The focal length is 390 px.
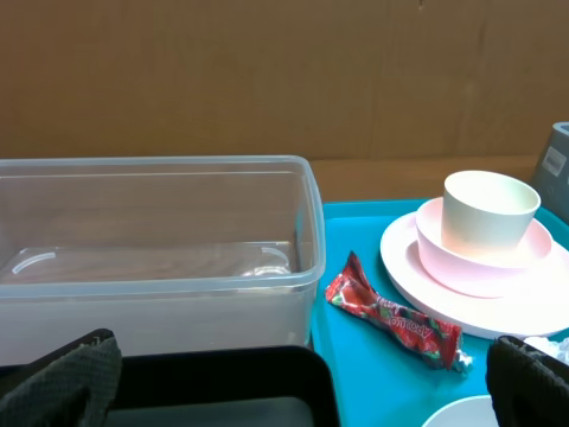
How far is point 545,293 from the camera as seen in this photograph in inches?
12.61

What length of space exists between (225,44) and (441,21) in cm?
30.0

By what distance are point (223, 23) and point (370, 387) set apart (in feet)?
1.55

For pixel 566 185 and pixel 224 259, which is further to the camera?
pixel 566 185

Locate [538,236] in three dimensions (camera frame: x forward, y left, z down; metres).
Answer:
(0.330, -0.228, 0.021)

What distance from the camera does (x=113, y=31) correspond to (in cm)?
51.9

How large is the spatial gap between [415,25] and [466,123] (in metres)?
0.18

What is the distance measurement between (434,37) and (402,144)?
16.1cm

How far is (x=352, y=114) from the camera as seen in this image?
58.4cm

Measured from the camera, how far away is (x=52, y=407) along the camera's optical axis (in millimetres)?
73

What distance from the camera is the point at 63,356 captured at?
7.7 centimetres

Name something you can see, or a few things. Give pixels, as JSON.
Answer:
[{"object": "clear tub", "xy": [115, 254]}]

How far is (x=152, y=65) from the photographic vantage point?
542mm

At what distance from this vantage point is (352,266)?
1.159 ft

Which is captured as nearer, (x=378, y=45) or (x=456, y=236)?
(x=456, y=236)

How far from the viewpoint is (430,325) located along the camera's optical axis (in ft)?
0.87

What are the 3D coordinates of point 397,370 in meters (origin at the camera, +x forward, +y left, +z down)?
(0.275, -0.083, 0.115)

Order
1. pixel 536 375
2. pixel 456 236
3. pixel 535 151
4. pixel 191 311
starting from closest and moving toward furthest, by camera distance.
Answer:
pixel 536 375, pixel 191 311, pixel 456 236, pixel 535 151
